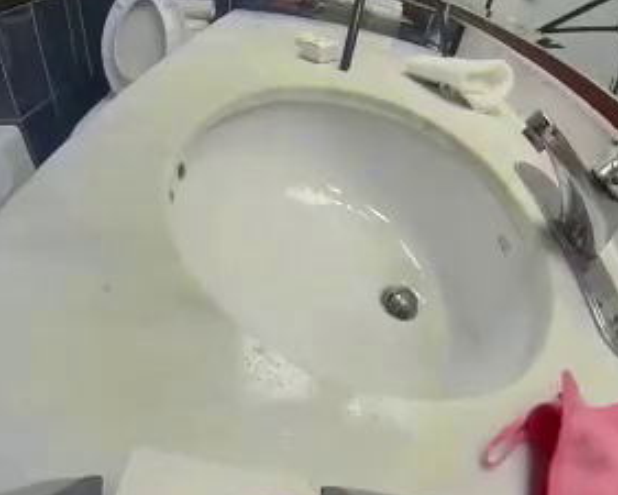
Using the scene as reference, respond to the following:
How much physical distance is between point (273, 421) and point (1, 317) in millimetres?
158

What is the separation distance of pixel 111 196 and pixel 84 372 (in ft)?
0.449

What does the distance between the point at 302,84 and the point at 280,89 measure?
3.7 centimetres

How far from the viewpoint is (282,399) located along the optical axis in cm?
14.4

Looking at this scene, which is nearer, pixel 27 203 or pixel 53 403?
pixel 53 403

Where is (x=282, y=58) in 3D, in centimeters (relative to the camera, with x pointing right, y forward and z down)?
(-2.9, 52.1, -30.4)

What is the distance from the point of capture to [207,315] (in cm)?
16.4

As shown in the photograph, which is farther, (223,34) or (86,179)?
(223,34)

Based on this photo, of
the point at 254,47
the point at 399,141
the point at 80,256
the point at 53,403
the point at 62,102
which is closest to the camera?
the point at 53,403

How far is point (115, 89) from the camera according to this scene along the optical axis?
3.827 ft

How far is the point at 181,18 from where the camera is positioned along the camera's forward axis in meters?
1.104

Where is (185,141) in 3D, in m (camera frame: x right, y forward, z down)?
(-0.106, 0.287, -0.099)

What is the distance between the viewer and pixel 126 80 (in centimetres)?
115.0

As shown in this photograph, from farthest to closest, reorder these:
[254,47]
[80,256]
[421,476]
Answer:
1. [254,47]
2. [80,256]
3. [421,476]

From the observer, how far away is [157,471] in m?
0.086

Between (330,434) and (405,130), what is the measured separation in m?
0.413

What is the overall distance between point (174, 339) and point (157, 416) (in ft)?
0.132

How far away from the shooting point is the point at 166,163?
0.253 metres

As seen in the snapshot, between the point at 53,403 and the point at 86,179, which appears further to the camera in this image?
the point at 86,179

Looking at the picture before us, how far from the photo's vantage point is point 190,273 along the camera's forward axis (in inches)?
7.12

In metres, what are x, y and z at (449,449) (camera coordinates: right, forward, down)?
(0.075, 0.148, 0.095)

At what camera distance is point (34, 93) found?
979 mm

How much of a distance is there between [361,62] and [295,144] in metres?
0.273
